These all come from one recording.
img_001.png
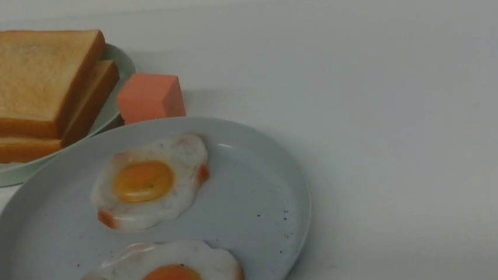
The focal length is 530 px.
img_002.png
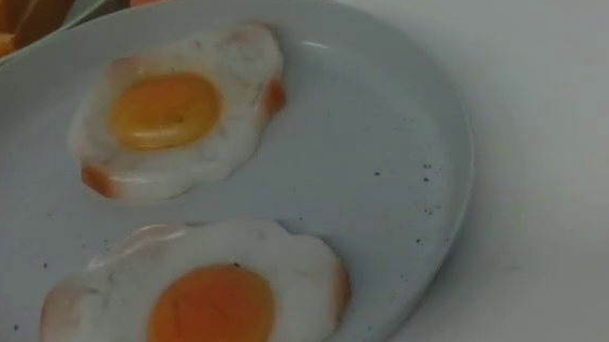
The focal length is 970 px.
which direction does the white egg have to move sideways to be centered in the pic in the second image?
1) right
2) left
1
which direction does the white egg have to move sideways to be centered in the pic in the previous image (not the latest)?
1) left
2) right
2
